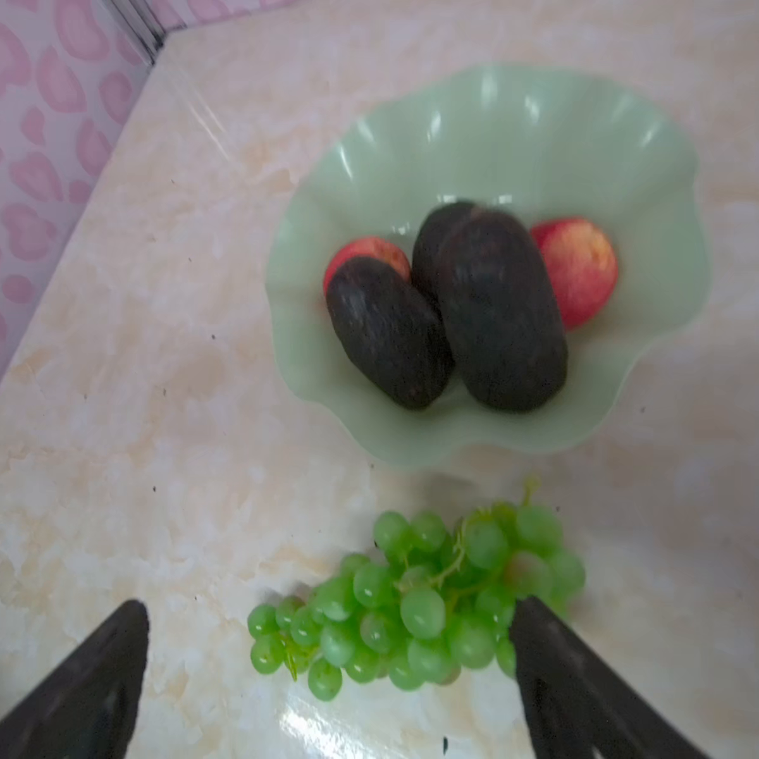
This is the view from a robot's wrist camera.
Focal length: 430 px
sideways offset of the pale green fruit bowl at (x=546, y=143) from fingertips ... 13.3cm to the right
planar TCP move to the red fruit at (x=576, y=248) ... 12.0cm to the right, 4.9cm up
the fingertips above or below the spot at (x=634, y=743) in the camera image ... above
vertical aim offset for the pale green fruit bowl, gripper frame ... 9.1cm up
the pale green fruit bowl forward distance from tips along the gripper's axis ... 21.9cm
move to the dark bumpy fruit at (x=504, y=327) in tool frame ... 7.5cm to the right, 2.7cm up, 10.3cm forward
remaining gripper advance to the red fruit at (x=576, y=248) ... 14.2cm
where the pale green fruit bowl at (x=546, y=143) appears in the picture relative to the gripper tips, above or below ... above
